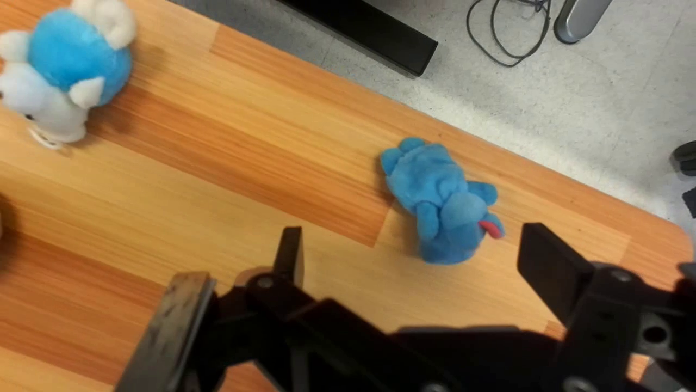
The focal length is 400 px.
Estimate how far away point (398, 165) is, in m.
0.21
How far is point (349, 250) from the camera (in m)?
0.22
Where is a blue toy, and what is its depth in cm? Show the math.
Location: (435, 190)
Endpoints: (418, 138), (473, 254)
Span in the image = √((473 - 418)² + (254 - 138)²) = 128 px
Real span ≈ 6.7 cm
Distance from the camera = focal length · real span / span in the image = 400 · 6.7 / 128 = 20.9 cm
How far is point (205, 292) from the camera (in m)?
0.11
